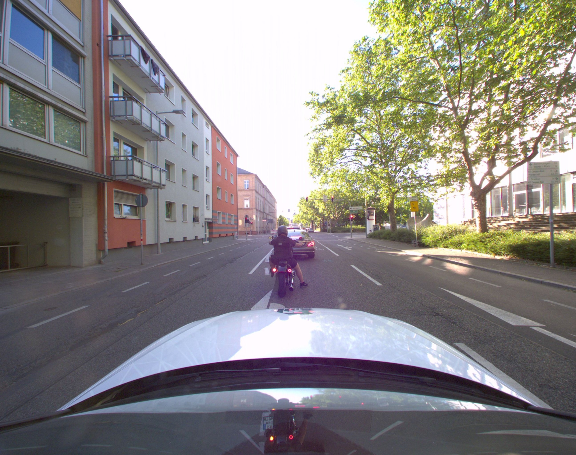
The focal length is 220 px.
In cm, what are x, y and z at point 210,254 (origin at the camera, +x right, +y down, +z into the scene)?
(-536, 179, 1408)

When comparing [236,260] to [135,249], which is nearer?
[236,260]

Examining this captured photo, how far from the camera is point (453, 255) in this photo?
10398mm

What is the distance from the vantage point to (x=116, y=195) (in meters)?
10.7

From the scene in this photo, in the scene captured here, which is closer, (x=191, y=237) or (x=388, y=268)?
(x=388, y=268)

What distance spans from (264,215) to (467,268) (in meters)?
55.2

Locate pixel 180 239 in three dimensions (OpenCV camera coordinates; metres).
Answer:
(-8.23, 0.97, 15.91)

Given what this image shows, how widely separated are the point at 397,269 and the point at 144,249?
517 inches

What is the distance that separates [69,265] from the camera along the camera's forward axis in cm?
906

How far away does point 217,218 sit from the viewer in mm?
23552

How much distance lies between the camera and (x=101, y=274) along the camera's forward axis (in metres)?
7.88

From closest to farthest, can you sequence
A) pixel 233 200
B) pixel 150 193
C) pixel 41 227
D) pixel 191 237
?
pixel 41 227
pixel 150 193
pixel 191 237
pixel 233 200

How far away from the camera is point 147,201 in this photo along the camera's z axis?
9.72 metres

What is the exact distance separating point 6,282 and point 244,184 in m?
43.9

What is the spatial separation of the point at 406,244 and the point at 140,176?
58.1ft

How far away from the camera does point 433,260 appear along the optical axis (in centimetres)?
988

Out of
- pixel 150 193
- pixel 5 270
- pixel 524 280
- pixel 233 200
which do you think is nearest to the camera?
pixel 524 280

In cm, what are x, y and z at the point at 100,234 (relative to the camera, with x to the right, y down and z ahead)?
(-843, 34, 947)

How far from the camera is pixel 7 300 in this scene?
5.12 meters

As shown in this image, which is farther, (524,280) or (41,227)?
(41,227)

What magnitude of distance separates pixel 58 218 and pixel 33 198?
1.40 metres

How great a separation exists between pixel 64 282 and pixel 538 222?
81.8 ft

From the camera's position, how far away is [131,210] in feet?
40.1
